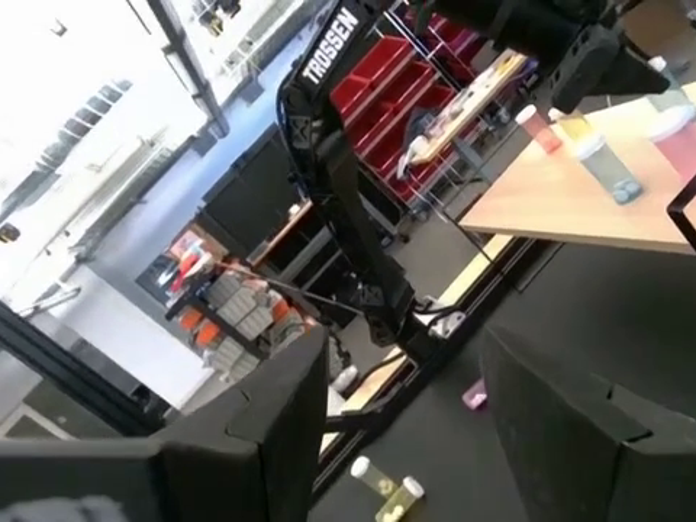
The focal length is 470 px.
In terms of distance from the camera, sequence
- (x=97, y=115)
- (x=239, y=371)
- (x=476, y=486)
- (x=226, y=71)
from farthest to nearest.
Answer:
(x=226, y=71) > (x=97, y=115) > (x=239, y=371) > (x=476, y=486)

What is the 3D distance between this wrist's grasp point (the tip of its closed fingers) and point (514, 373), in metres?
0.029

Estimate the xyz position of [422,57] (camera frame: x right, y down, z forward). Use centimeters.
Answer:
(70.1, -191.1, 438.2)

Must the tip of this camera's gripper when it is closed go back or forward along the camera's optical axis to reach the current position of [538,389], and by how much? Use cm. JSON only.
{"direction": "back", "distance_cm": 3.2}

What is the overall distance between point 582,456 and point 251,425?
1.82 inches

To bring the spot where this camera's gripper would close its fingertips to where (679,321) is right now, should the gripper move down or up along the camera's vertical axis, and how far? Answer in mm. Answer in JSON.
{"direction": "down", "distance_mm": 39}

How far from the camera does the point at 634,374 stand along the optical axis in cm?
44.2

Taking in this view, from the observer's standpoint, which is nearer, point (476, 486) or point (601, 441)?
point (601, 441)

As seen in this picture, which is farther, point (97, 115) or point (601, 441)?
point (97, 115)

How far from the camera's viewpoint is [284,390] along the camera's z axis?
2.83 inches

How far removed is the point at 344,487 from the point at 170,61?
3188mm

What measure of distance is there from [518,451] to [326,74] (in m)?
0.463

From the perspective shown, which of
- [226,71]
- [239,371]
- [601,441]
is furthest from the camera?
[226,71]

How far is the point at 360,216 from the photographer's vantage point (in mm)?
628

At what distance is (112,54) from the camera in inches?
142.70

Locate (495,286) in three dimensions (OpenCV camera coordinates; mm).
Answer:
(234, 40, 741)

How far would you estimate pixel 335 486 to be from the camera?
709 millimetres

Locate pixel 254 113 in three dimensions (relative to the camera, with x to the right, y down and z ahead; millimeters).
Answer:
(-890, -1401, 4489)

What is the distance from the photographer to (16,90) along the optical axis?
3.284 m

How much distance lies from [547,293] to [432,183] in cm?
333.2

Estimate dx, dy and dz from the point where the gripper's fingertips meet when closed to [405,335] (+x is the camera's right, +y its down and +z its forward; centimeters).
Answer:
(7.8, 9.9, 63.1)

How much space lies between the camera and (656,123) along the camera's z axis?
12.38 inches

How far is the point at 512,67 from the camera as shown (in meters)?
2.570

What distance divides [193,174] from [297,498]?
4.668 meters

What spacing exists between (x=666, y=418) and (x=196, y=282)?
279.8 centimetres

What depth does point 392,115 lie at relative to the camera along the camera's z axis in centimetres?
433.7
